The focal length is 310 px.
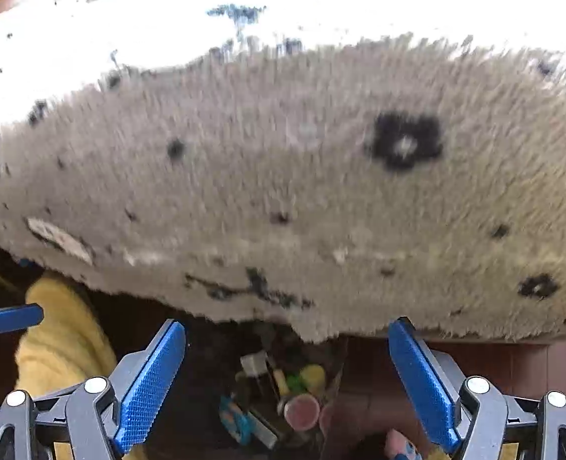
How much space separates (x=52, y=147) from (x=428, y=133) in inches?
8.59

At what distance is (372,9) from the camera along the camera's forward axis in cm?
11.2

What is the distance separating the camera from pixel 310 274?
174mm

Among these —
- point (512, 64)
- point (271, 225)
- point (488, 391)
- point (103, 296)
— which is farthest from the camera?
point (103, 296)

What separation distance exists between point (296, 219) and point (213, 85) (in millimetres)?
72

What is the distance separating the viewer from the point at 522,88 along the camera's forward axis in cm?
8.5

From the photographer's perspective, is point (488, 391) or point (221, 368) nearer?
point (488, 391)

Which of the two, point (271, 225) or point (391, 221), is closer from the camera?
point (391, 221)

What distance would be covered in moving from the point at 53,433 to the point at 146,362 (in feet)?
0.13

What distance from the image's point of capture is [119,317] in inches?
21.83

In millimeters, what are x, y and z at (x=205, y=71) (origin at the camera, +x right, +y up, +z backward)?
(-35, 71, -123)

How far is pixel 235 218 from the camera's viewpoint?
154 millimetres

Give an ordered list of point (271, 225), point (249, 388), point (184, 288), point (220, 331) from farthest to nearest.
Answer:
1. point (220, 331)
2. point (249, 388)
3. point (184, 288)
4. point (271, 225)

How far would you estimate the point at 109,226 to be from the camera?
191 millimetres

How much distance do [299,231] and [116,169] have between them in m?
0.11

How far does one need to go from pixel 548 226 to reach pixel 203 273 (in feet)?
0.69

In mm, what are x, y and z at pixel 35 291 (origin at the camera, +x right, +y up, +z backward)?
(-517, -122, -482)

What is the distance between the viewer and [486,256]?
126 millimetres

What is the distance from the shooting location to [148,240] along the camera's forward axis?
0.19 meters

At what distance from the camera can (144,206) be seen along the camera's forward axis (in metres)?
0.17

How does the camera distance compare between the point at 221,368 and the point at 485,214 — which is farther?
the point at 221,368

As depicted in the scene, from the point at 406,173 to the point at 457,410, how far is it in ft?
0.28

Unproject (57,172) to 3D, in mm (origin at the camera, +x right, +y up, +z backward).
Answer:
(-154, 41, -167)
